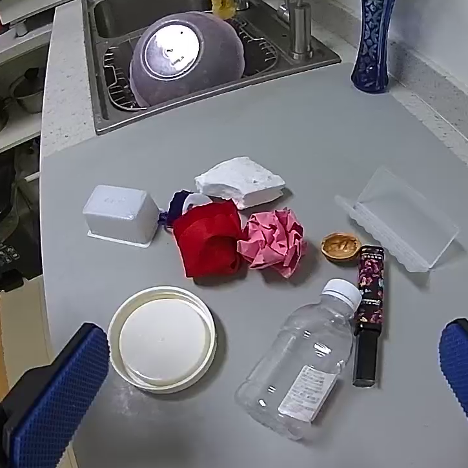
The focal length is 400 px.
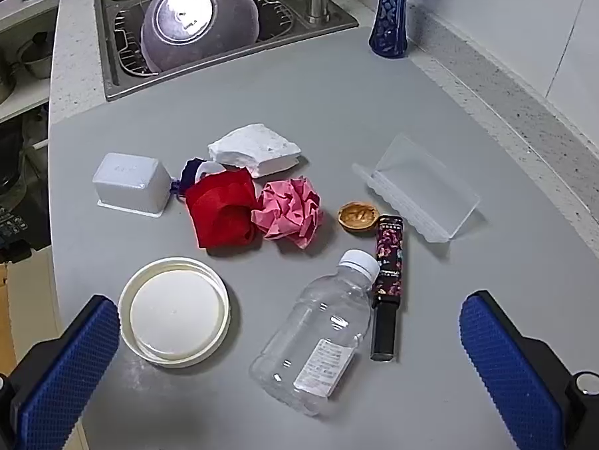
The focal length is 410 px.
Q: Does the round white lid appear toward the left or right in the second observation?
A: left
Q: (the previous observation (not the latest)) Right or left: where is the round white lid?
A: left
